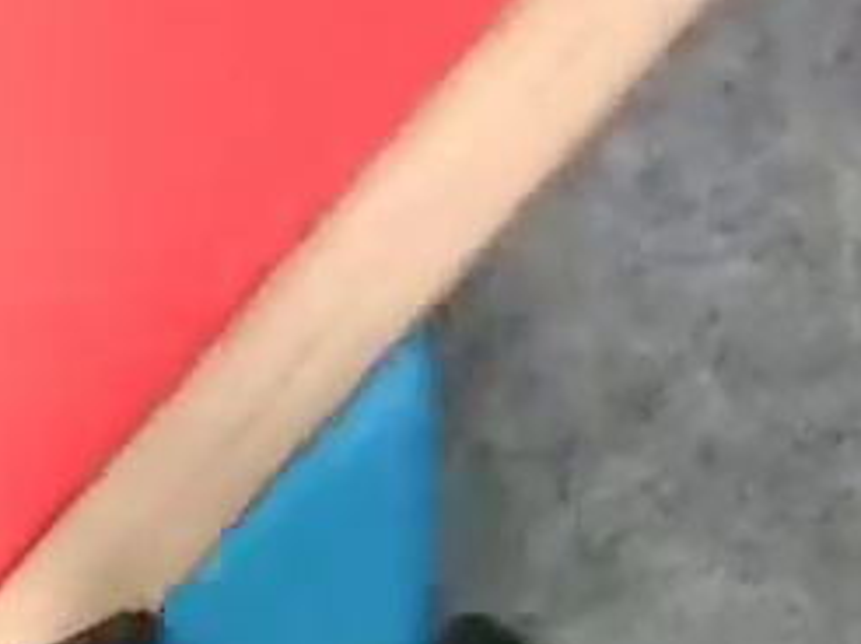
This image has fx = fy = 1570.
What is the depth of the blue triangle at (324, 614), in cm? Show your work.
Actual size ≈ 2.0 cm
Edges: (166, 614), (428, 614)
Size in pixels = 428 - 166 = 262 px
Depth = focal length · actual size / size in pixels = 1570 · 2.0 / 262 = 12.0 cm
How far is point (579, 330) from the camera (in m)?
0.120
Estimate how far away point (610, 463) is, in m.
0.124
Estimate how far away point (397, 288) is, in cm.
10.8
